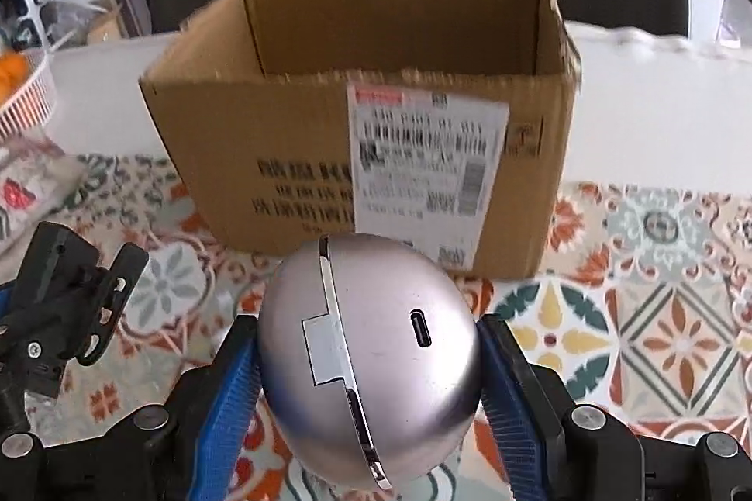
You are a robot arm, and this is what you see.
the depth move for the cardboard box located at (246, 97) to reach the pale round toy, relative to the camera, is closer
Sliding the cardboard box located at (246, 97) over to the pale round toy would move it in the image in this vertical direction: down.
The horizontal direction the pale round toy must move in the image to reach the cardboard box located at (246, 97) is left.
